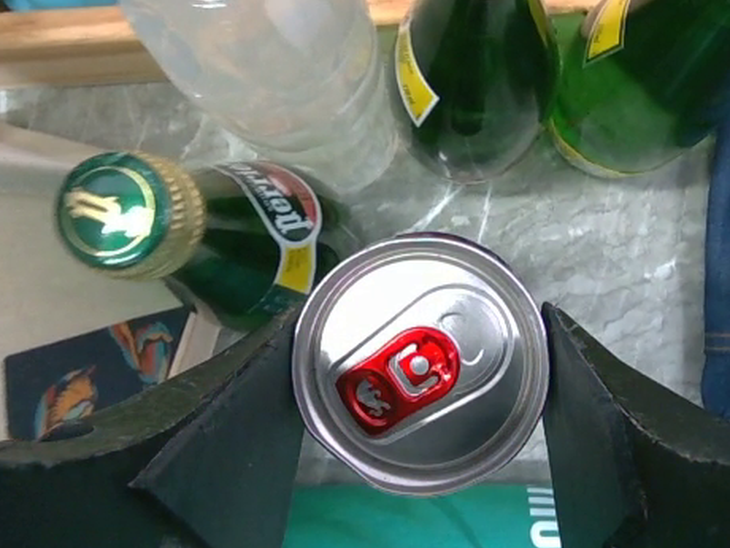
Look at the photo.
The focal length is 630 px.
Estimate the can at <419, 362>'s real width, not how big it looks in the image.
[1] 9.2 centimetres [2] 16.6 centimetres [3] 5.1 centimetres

3

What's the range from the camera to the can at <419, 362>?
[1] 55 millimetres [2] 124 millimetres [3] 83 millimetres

2

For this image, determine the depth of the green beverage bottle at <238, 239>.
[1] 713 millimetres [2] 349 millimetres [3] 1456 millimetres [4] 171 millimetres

4

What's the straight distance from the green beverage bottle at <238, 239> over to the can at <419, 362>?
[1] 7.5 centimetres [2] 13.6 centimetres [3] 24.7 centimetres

1

